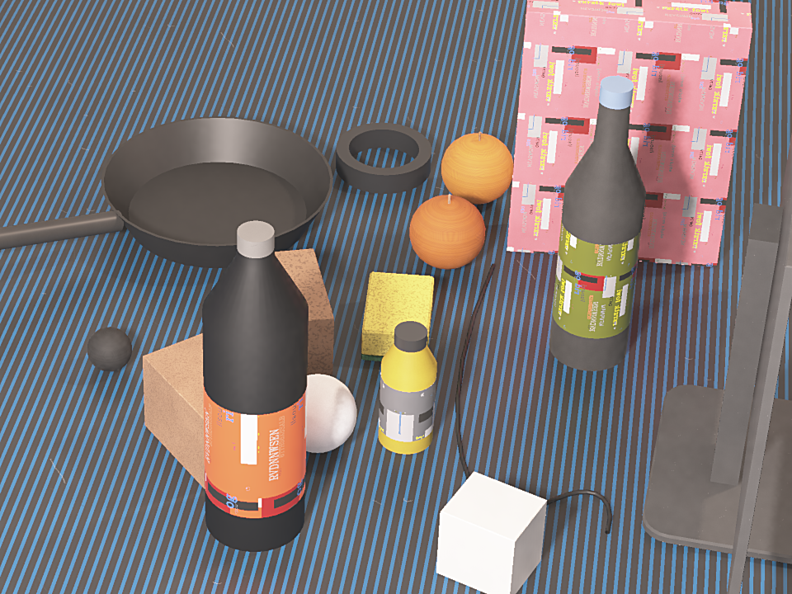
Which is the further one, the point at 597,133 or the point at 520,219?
the point at 520,219

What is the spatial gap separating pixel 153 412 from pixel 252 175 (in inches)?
17.17

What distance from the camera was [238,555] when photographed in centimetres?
200.9

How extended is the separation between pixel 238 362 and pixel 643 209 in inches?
18.24

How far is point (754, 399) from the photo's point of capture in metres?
2.01

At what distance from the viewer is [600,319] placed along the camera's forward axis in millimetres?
2197

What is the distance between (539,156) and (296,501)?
0.50 m

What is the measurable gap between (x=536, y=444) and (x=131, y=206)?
54.4cm

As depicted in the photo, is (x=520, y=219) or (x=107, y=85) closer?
(x=520, y=219)

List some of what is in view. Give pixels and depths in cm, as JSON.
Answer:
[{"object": "box", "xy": [491, 535], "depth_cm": 194.2}, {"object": "bottle", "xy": [407, 391], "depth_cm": 208.1}]

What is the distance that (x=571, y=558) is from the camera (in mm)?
2022

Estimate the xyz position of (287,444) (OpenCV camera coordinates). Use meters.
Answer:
(-0.092, 0.125, 1.954)

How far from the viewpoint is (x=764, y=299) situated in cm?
196.7

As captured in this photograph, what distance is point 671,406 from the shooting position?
2.18 meters

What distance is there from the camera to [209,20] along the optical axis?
2.74 m

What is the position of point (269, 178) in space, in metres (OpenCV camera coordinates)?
(-0.135, -0.127, 2.471)

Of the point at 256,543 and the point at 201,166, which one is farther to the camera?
the point at 201,166

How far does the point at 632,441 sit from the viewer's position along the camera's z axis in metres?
2.15
